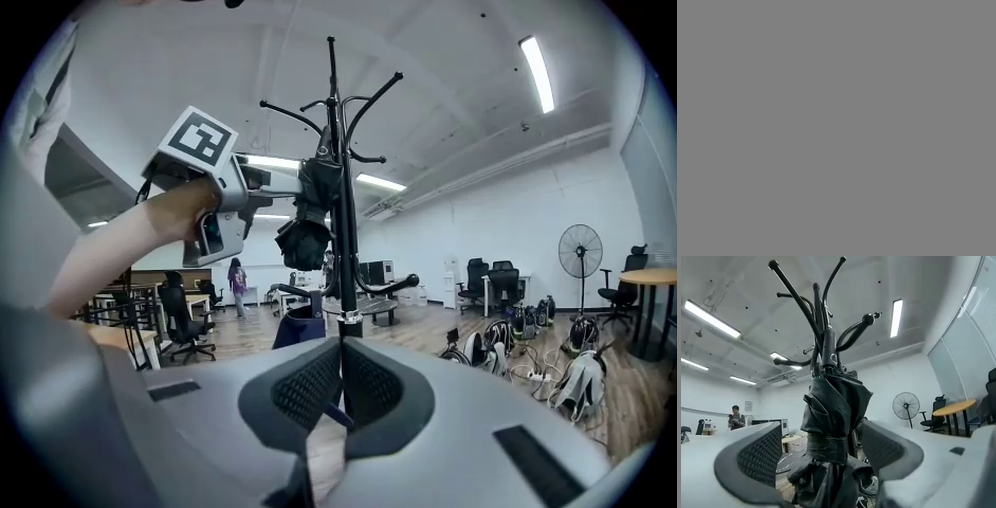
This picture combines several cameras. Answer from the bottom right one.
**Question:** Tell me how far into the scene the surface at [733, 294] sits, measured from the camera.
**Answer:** about 135.5 cm

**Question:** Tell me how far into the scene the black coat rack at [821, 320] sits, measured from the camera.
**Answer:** about 27.5 cm

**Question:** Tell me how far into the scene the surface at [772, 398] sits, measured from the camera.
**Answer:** about 496.0 cm

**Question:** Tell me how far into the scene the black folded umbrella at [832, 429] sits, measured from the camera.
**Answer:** about 14.5 cm

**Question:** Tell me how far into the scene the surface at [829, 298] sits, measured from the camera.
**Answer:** about 235.1 cm

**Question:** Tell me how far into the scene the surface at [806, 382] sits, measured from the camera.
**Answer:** about 481.6 cm

